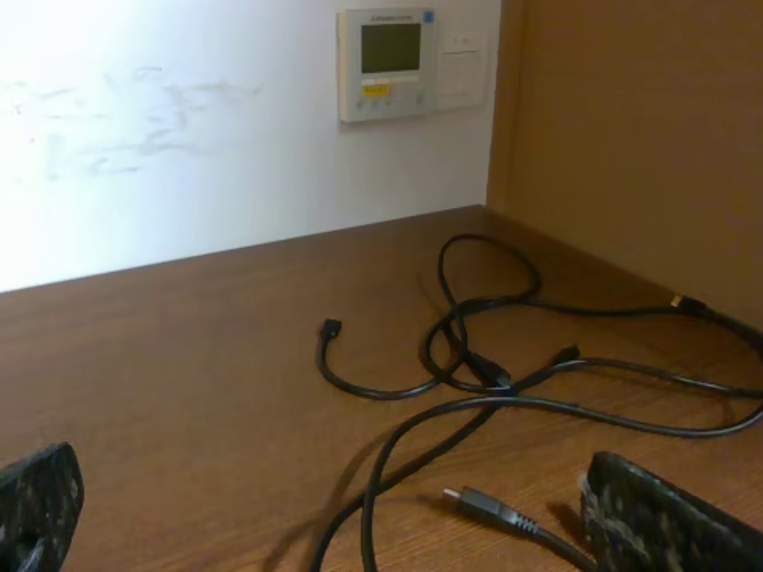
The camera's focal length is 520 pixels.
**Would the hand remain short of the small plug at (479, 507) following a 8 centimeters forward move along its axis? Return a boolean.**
true

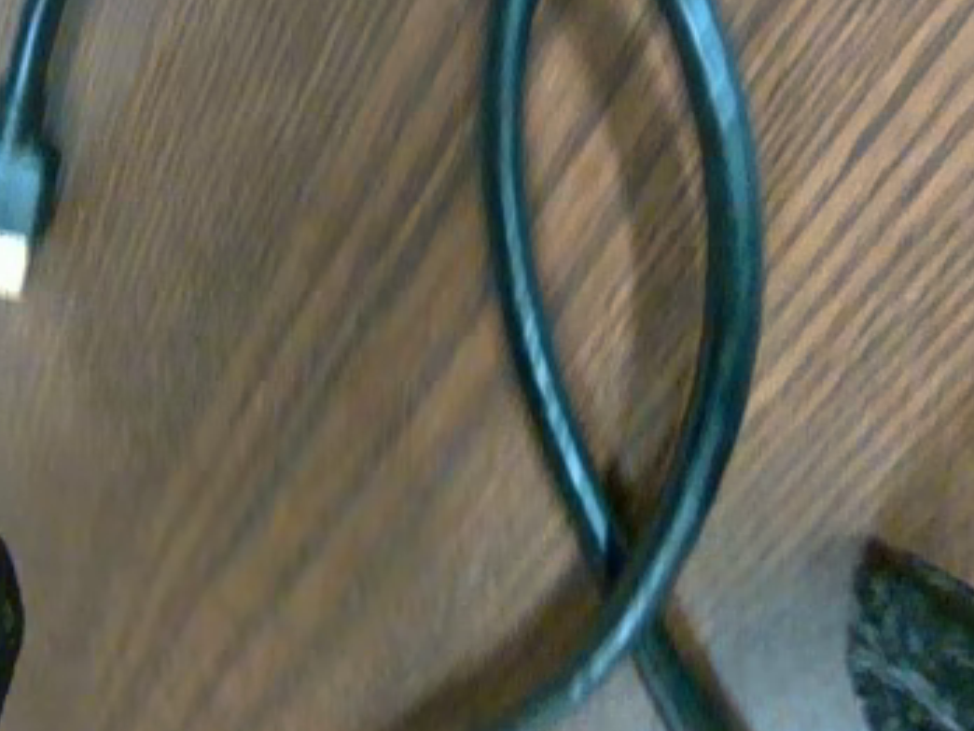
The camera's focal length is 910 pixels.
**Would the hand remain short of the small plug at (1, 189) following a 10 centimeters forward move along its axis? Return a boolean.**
false

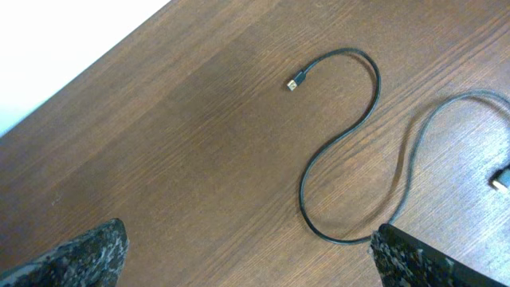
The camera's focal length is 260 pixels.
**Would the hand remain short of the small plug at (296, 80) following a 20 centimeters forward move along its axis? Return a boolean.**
true

